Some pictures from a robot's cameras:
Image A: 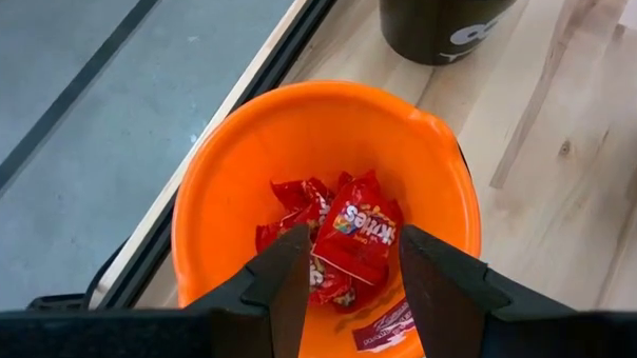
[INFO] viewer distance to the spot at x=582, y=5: 35 cm.
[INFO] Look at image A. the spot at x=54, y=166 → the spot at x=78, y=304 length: 126 cm.
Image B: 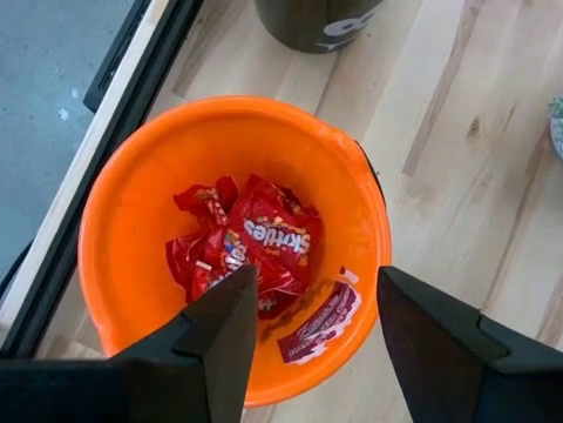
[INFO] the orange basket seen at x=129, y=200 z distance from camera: 22 cm.
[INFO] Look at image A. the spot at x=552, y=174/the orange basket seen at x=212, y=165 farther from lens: The spot at x=552, y=174.
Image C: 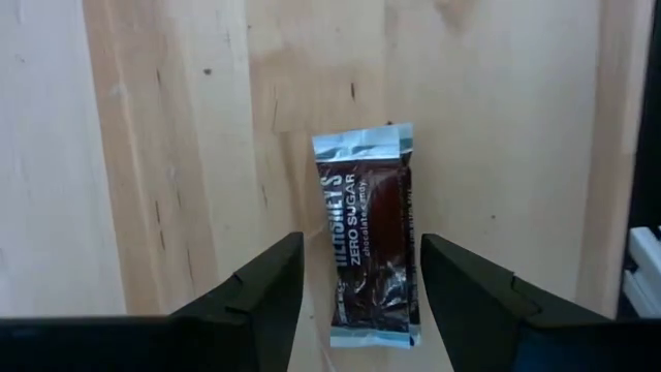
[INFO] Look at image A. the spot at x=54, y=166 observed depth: 129 cm.
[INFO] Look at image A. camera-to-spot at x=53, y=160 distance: 129 cm.
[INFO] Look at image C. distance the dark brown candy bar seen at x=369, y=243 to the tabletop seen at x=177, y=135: 7 cm.
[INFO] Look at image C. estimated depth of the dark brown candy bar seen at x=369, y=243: 10 cm.
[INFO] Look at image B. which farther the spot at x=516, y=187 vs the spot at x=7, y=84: The spot at x=7, y=84.
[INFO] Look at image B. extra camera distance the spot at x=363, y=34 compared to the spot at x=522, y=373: 30 cm.
